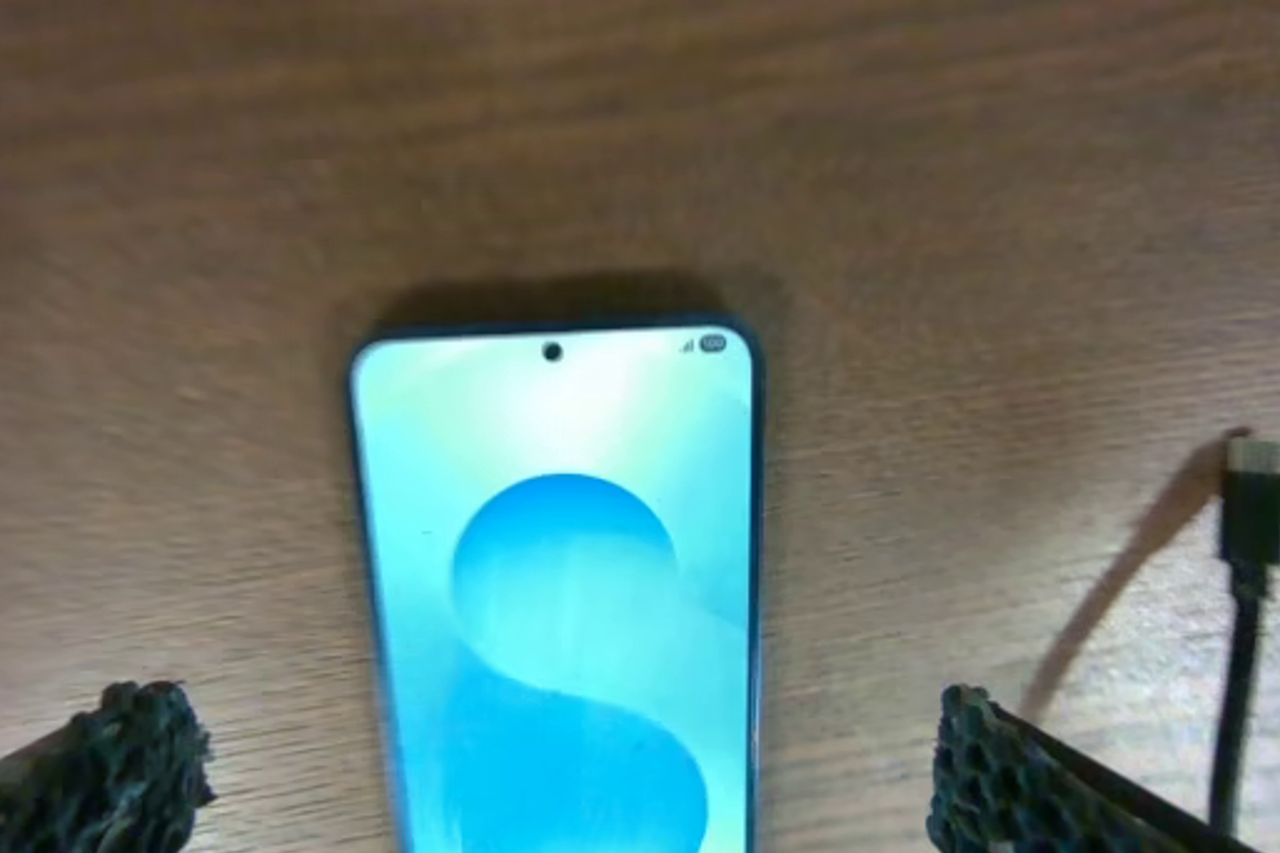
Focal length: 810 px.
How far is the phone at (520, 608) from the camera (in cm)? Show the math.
True size ≈ 7.6 cm
Endpoints: (375, 608), (754, 608)
Size in the image = 754 - 375 = 379 px
Depth = focal length × true size / size in the image = 810 × 7.6 / 379 = 16.2 cm
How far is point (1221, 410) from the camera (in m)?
0.165
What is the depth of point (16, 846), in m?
0.068
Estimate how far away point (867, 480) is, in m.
0.166
